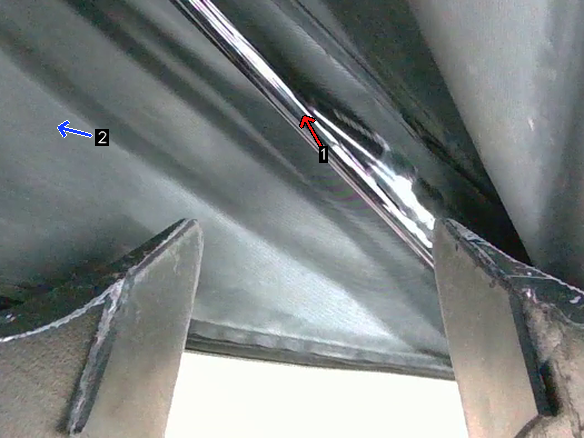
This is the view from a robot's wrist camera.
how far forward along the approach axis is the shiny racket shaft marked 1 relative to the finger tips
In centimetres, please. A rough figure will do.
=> Approximately 7 cm.
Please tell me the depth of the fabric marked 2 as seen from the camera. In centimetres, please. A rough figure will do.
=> Depth: 15 cm.
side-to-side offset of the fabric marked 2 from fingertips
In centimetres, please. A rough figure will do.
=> Around 8 cm left.
